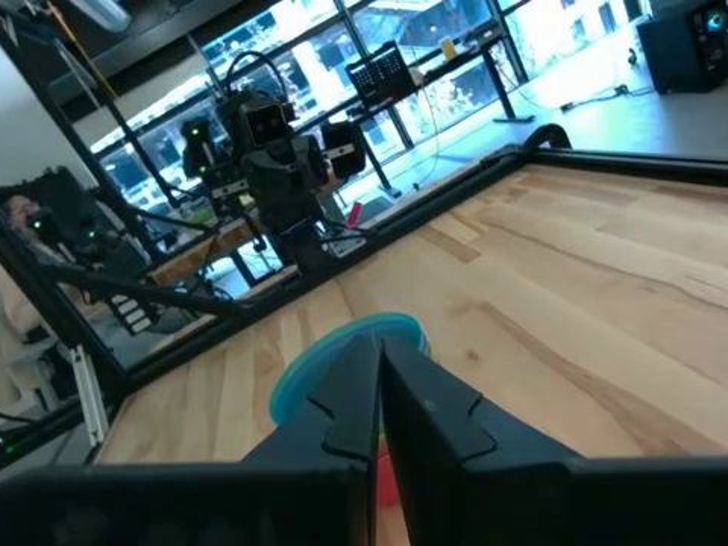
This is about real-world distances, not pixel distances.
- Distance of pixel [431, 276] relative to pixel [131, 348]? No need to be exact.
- 22 in
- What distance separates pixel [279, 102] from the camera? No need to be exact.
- 21 in
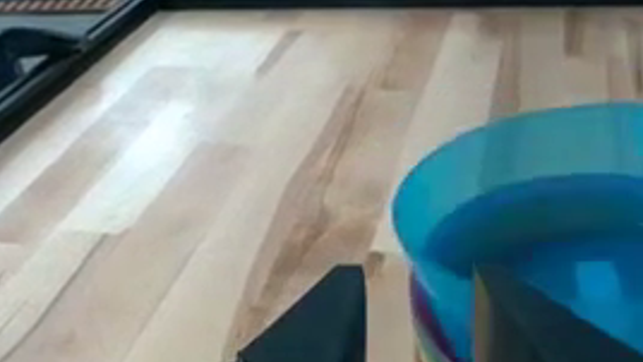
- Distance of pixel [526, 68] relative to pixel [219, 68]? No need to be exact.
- 9 in
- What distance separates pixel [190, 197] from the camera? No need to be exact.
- 18 in
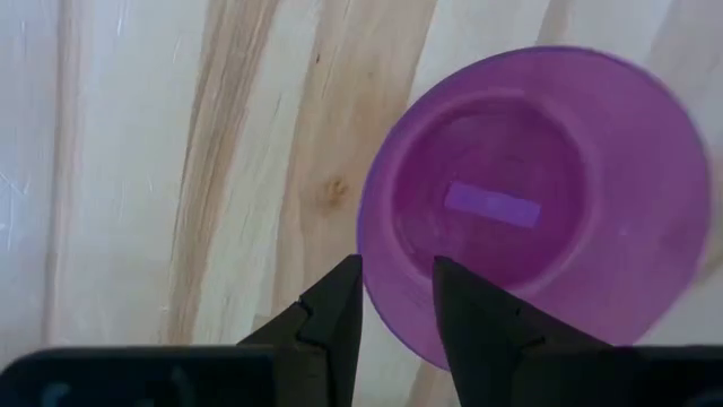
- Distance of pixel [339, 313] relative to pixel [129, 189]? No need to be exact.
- 6 in
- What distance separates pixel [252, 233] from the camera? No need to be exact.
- 8 in
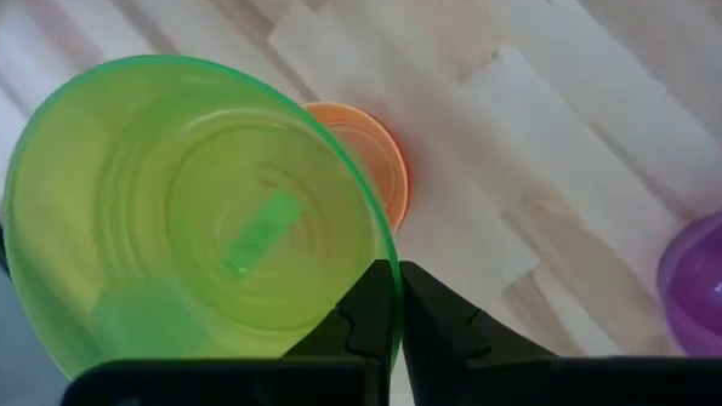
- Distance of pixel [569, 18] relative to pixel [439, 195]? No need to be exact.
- 7 in
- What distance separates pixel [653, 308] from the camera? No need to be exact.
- 13 in
